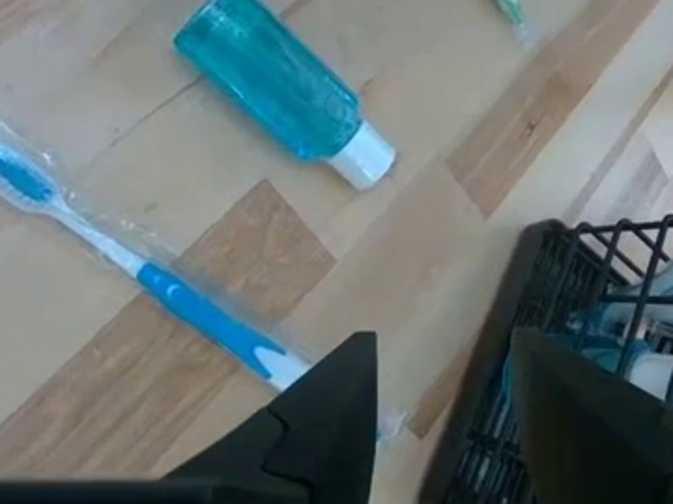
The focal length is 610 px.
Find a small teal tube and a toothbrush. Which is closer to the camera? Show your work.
Small teal tube: at (247, 53), depth ≈ 21.5 cm
Toothbrush: at (19, 182), depth ≈ 18.1 cm
Depths: 18.1 < 21.5
Closer: toothbrush
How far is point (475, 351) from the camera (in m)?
0.294
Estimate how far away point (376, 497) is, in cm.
25.9
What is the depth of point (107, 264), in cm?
20.4
